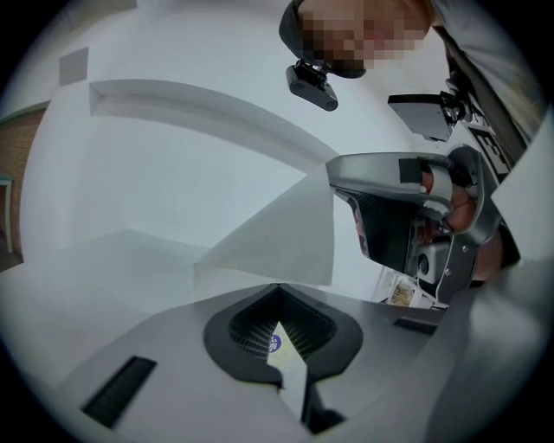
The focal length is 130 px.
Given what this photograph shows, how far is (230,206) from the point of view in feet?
2.201

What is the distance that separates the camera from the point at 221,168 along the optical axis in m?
0.625

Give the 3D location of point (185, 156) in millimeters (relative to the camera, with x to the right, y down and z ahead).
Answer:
(-459, -327, 540)

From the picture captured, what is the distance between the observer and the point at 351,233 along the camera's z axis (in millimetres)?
1107

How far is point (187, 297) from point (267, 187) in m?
0.769

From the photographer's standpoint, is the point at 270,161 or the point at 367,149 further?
the point at 367,149

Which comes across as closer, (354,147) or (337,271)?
(354,147)

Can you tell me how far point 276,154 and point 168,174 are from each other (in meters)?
0.607

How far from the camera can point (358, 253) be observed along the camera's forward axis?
117.4 cm

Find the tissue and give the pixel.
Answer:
(277,238)

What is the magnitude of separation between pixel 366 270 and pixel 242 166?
5.326 ft

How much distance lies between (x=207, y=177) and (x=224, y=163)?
0.119 meters

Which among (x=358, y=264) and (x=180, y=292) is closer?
(x=180, y=292)

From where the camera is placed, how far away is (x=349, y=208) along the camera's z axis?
3.460ft

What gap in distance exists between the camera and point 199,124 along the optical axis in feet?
1.770

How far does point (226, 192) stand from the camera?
653mm

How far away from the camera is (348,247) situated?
1105mm

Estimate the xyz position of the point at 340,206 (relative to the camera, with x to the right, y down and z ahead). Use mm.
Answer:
(528, -120, 1012)
